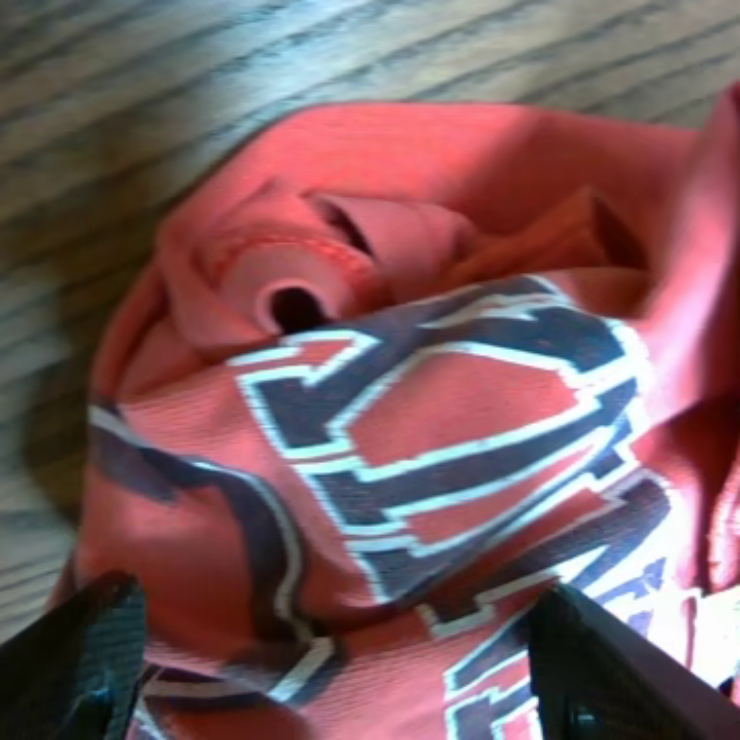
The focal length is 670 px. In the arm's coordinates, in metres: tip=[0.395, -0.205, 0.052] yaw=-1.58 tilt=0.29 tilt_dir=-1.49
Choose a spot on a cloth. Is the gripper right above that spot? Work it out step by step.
Cloth: at (531, 348)
Where the gripper would land: (337, 607)
Gap right in the picture ≈ 0.026 m
Gap up in the picture ≈ 0.037 m
Picture right, in the arm's axes = (cos(yaw), sin(yaw)) = (cos(-1.58), sin(-1.58)) = (-0.009, -1.000)
Picture up, in the arm's axes = (-sin(yaw), cos(yaw)) = (1.000, -0.009)
Move = gap right * picture right + gap up * picture up = 0.026 * (-0.009, -1.000) + 0.037 * (1.000, -0.009) = (0.037, -0.026) m
New position = tip + move = (0.395, -0.205) + (0.037, -0.026) = (0.432, -0.231) m
Length of the move = sqrt(0.037^2 + (-0.026)^2) = 0.045 m
Lined up (within 0.02 m)? 0.045 >= 0.02, so no
